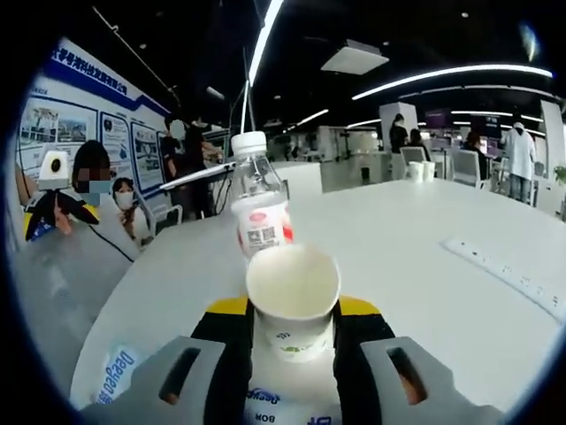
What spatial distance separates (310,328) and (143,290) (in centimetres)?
28.8

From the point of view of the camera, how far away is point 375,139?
4.729 meters

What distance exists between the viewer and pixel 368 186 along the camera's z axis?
0.672 meters

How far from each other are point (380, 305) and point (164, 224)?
6.218 ft

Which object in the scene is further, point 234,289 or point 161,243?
point 161,243

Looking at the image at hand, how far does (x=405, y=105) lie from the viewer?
3962 mm

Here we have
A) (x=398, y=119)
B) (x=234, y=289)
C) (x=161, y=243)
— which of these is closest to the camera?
(x=234, y=289)

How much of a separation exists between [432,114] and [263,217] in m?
3.721

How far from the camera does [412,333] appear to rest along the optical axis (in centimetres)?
11.9

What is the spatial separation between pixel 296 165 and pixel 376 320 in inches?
81.67

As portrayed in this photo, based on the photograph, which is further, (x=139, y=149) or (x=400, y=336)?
(x=139, y=149)

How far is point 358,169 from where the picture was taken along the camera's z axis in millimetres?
4567

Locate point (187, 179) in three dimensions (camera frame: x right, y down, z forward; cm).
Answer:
(-27.8, -9.7, 43.3)

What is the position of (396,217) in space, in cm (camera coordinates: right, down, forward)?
(23.4, 0.3, 37.1)

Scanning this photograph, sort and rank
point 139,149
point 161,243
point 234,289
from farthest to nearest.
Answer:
point 139,149
point 161,243
point 234,289

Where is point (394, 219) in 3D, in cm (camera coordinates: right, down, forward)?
(22.3, 0.7, 36.2)

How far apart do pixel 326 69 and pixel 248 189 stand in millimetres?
3735

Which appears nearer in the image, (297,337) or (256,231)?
(297,337)

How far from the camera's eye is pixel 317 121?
4.613 m

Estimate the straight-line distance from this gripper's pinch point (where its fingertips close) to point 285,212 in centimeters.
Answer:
7.4

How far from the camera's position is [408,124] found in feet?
13.333

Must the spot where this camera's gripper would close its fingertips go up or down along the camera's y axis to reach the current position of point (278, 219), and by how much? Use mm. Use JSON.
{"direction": "up", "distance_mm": 53}

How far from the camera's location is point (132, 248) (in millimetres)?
325

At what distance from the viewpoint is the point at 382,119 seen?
4.475 m

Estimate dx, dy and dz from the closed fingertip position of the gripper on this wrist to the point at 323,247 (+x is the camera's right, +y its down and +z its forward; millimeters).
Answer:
(40, -4, 172)

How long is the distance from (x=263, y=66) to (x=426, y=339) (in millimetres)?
3949

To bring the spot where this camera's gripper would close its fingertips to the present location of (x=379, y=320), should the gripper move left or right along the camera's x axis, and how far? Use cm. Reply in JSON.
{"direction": "right", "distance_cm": 3.0}
